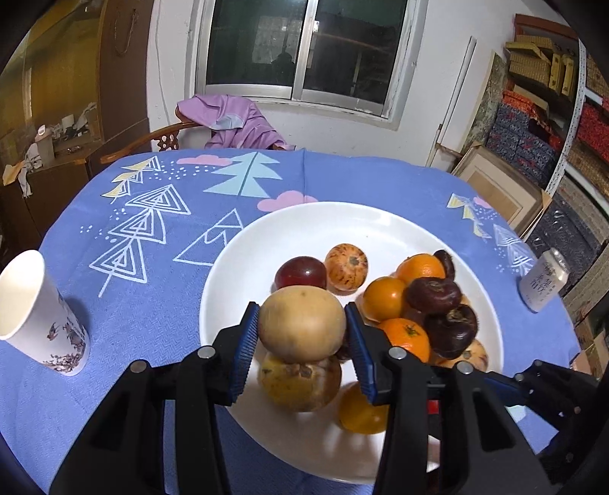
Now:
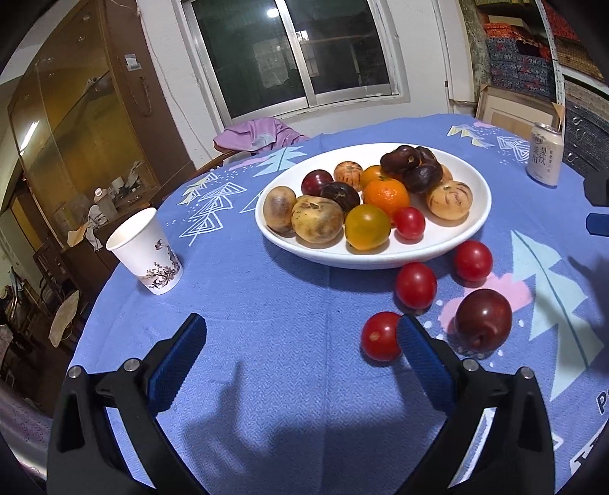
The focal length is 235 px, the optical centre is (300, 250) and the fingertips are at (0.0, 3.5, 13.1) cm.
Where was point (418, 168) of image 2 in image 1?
[456, 327]
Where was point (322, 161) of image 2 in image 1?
[308, 220]
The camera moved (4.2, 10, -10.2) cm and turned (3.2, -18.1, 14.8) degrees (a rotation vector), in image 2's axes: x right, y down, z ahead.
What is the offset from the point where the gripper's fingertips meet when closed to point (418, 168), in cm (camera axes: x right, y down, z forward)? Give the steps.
In image 1: (456, 327)
Lens distortion: too large to triangulate
Depth by eye ≈ 18.4 cm
Right of the camera ≈ 10.6 cm
Down from the camera ≈ -7.5 cm
From the fingertips = (right, down, depth) − fingertips = (10.6, -7.5, 18.4) − (0.0, 3.5, 13.1) = (10.6, -11.0, 5.3) cm
Would closing now pinch that exact spot? no
